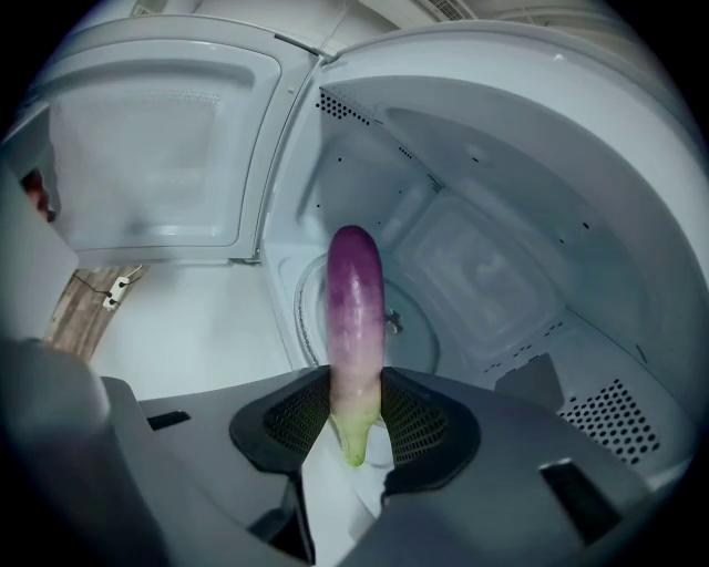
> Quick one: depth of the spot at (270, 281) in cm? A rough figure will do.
Around 17 cm.
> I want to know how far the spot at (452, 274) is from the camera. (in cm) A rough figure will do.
Around 25 cm.
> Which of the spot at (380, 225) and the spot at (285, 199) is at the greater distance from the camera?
The spot at (380, 225).
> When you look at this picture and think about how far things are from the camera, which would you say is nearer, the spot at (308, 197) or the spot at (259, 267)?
The spot at (308, 197).
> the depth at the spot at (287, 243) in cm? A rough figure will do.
Around 21 cm.
